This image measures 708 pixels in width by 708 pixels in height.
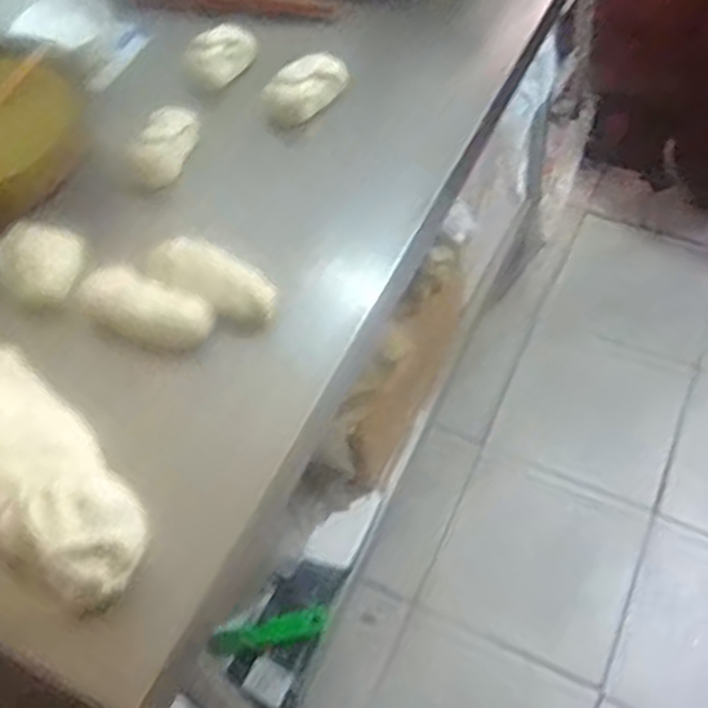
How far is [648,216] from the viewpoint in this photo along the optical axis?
6.629 ft

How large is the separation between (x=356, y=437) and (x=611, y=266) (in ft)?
3.04

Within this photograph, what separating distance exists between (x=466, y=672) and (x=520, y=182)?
77.4 centimetres

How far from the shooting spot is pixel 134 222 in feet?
3.42

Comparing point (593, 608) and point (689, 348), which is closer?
point (593, 608)

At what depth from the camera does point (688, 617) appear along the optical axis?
1529 mm

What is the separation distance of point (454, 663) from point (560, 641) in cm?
17.7

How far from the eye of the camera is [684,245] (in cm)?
200.0

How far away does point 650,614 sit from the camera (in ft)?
5.05

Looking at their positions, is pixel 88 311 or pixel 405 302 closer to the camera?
pixel 88 311

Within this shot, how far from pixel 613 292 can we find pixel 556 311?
0.14 m

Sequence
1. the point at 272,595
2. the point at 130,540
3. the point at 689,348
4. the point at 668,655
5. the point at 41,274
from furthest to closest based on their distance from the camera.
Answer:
1. the point at 689,348
2. the point at 668,655
3. the point at 272,595
4. the point at 41,274
5. the point at 130,540

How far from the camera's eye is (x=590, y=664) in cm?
150.9

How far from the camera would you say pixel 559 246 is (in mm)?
1992

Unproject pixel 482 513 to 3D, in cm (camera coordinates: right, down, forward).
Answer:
(22.4, 27.1, 162.2)

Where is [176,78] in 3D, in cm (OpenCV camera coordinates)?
(-21.3, -33.1, 105.8)

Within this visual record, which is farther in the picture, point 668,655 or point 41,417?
point 668,655

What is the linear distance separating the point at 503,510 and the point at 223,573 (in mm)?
567

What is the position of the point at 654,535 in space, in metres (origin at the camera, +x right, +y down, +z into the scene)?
(0.512, 0.303, 1.599)

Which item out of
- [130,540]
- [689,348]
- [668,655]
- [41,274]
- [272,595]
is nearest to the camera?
[130,540]

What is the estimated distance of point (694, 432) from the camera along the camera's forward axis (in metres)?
1.71

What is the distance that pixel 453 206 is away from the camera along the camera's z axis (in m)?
1.29

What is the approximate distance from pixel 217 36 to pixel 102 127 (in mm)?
169
